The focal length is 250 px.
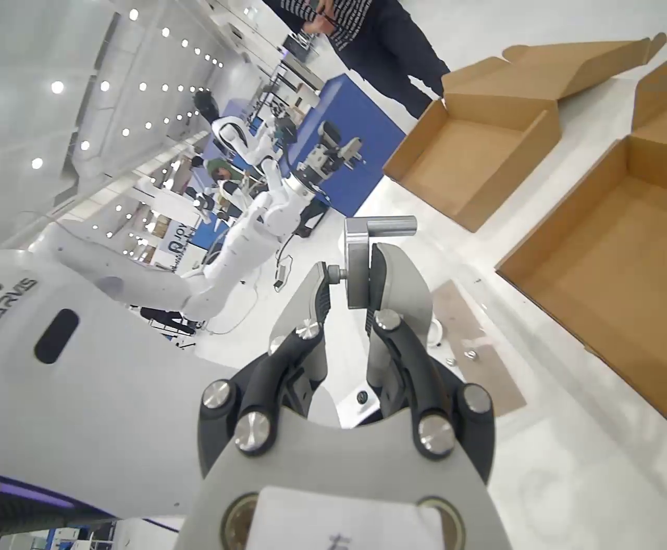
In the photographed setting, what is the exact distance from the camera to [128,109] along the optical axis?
4358mm

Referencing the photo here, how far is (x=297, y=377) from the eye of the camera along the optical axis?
0.080m

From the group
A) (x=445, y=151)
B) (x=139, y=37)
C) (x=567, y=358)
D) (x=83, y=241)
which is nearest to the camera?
(x=567, y=358)

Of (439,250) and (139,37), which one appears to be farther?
(139,37)

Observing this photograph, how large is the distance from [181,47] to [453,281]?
695.8cm

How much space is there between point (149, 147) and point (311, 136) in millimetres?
6026

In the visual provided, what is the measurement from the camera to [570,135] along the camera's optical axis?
0.384 m

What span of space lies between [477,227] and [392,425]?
1.511 feet

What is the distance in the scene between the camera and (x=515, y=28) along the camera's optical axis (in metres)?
1.664

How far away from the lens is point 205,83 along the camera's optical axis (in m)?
5.501

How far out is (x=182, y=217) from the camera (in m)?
4.965

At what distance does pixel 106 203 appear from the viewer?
4.446 m

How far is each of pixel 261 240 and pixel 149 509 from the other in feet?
1.593

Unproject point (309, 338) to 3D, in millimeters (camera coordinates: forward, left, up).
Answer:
(85, 10, -26)

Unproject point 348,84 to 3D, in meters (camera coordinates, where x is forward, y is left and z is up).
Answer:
(1.358, -0.042, 0.983)

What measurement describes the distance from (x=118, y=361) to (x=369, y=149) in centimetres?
161.5

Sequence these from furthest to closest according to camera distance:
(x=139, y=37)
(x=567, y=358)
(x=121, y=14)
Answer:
(x=139, y=37) > (x=121, y=14) > (x=567, y=358)

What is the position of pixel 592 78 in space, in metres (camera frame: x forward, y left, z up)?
(0.342, -0.375, 0.274)

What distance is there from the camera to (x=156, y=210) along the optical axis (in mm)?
4962

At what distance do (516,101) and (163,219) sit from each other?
20.121 ft

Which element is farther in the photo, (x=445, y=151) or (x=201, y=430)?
(x=445, y=151)

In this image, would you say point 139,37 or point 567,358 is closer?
point 567,358

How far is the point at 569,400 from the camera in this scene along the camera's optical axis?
0.878 ft
